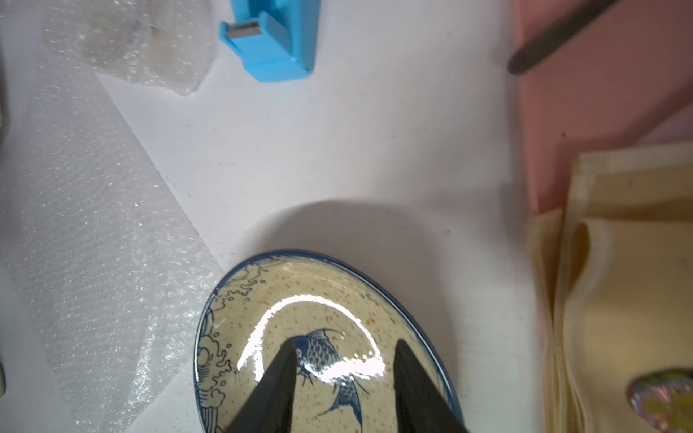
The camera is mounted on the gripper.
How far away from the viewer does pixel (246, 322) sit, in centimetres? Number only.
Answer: 18.3
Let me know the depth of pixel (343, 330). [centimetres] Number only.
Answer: 16.5
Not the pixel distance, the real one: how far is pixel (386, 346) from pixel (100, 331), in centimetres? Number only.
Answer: 33.8
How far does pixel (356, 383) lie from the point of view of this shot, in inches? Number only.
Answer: 6.4
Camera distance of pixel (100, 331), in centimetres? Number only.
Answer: 28.1
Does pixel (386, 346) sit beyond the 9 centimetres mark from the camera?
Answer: yes
